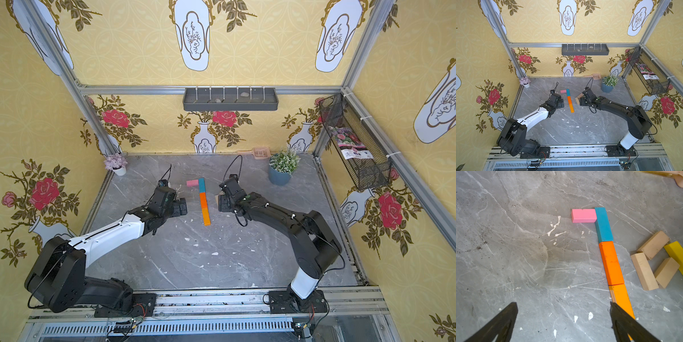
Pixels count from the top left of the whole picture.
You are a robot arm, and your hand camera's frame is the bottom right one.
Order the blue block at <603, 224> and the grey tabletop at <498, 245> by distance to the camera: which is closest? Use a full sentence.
Comparing the blue block at <603, 224> and the grey tabletop at <498, 245>, the smaller distance from the camera belongs to the grey tabletop.
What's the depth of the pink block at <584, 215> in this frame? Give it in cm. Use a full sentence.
The range from the camera to the pink block at <584, 215> is 23.7 cm.
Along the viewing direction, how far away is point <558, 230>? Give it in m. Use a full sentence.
The distance between the lens and point <558, 230> is 0.228 m.
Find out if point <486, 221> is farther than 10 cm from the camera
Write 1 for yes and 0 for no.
1
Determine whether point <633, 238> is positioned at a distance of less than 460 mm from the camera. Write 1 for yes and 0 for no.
1
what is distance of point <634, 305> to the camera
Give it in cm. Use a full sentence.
In camera coordinates, point <634, 305> has a depth of 21.2 cm.
